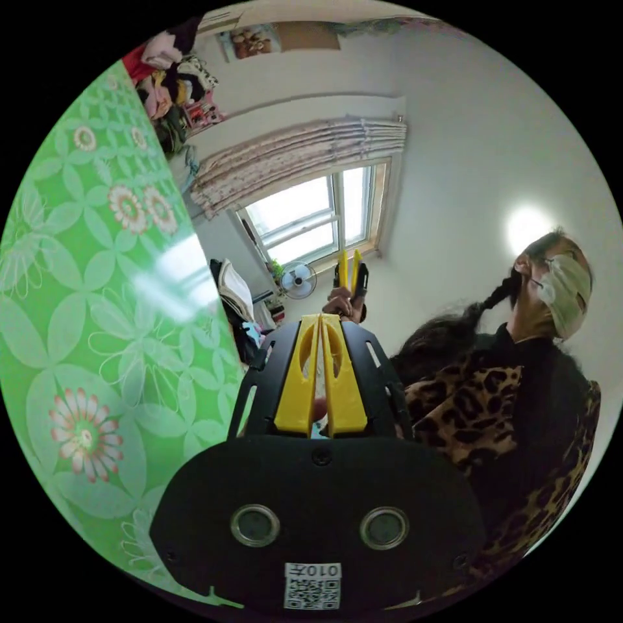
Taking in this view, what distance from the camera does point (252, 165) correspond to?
1426 mm

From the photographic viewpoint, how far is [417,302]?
3588mm

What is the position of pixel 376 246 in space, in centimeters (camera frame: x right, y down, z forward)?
(148.8, -167.7, 396.7)

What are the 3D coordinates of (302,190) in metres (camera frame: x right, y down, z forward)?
(-0.173, -2.033, 2.512)

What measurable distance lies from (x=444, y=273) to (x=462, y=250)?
0.61 meters

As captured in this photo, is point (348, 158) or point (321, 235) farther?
point (321, 235)

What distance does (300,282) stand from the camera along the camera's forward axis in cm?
290.9

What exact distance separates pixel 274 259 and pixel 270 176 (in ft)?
5.60

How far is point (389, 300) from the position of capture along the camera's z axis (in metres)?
3.68

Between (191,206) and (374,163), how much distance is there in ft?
8.44

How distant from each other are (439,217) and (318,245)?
7.823ft

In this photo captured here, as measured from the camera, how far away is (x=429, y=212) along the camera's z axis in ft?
7.61

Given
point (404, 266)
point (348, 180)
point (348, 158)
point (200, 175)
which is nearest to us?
point (200, 175)

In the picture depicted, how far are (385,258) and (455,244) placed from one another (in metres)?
2.09

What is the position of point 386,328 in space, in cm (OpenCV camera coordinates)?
(144.7, 21.8, 342.4)

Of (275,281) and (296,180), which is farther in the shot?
(275,281)

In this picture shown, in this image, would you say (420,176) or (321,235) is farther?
(321,235)

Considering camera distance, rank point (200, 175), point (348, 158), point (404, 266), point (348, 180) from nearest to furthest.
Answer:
point (200, 175) → point (348, 158) → point (348, 180) → point (404, 266)

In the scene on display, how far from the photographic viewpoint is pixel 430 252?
2763 mm

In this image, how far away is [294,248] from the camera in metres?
3.42

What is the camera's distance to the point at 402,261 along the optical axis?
363.7cm

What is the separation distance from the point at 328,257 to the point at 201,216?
273.7 centimetres

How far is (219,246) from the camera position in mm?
2249
